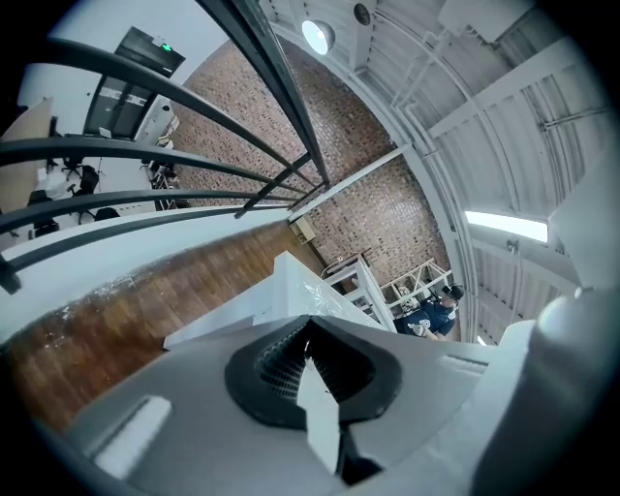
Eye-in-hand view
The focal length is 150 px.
The photo places pixel (281,150) at a depth of 241 cm.
Relative to the camera, pixel (293,169) sits at a depth of 101 cm.
Going straight from pixel (293,169) to pixel (336,267) covers 213 cm.
Measured point to point, pixel (281,150) and pixel (389,239) are 261 cm apart.
